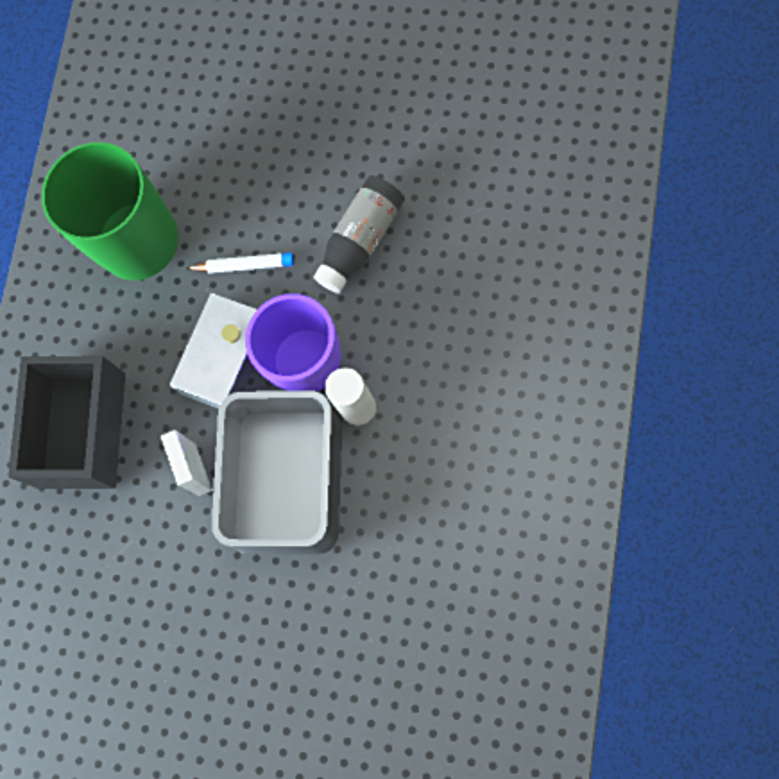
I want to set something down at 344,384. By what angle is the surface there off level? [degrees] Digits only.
0
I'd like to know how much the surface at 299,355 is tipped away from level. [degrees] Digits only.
0
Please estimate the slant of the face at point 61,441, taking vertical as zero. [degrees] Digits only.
90
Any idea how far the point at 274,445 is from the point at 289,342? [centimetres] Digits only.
10.5
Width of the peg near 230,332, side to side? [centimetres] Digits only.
1.8
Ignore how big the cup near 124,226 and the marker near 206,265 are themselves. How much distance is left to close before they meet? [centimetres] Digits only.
2.1
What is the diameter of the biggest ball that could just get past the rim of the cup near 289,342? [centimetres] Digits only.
7.5
